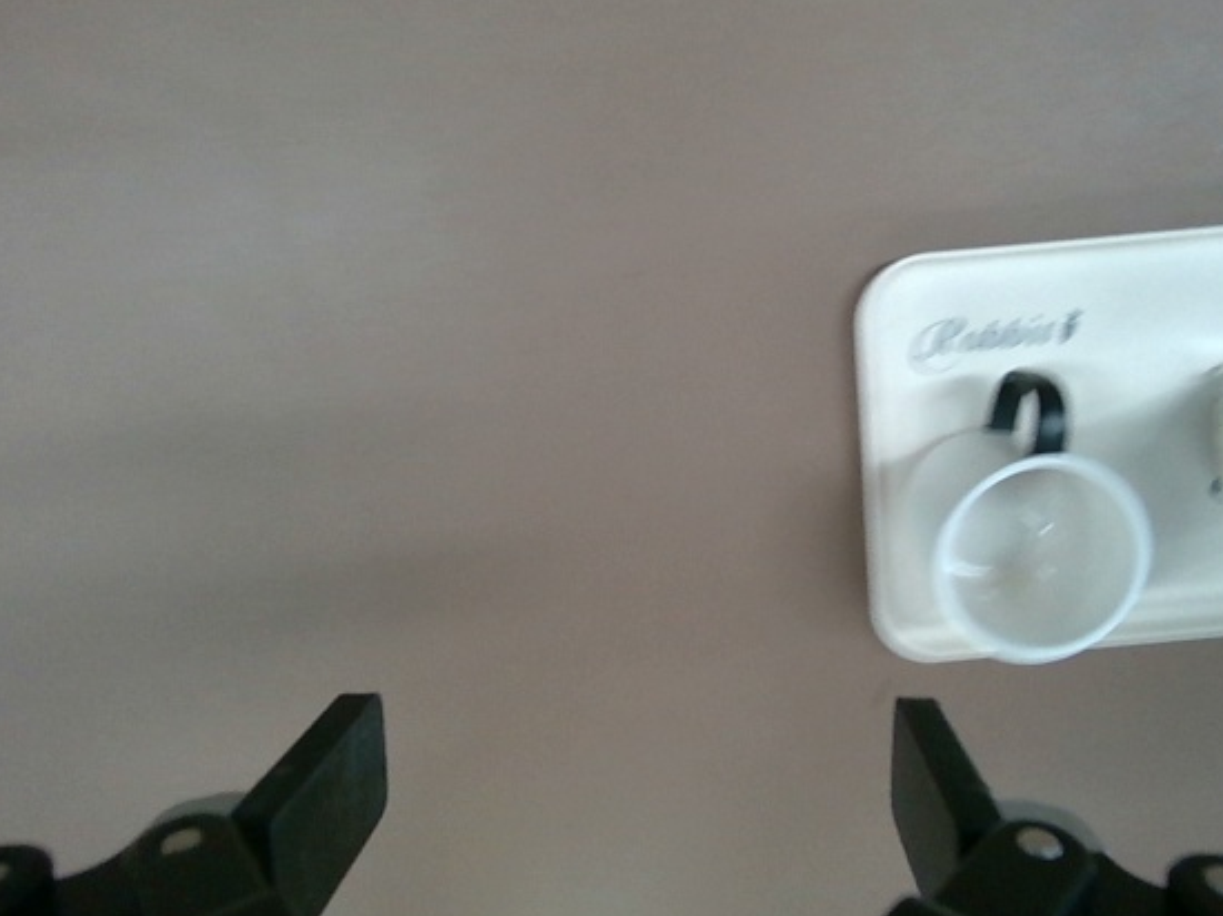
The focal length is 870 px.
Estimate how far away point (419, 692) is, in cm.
48.9
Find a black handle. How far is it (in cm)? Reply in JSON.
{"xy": [1019, 385], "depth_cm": 42.5}
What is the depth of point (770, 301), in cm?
44.7
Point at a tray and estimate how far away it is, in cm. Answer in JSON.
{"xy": [1132, 319], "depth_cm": 44.4}
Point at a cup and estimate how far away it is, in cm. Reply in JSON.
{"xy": [1037, 536], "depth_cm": 46.7}
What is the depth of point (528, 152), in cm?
43.3
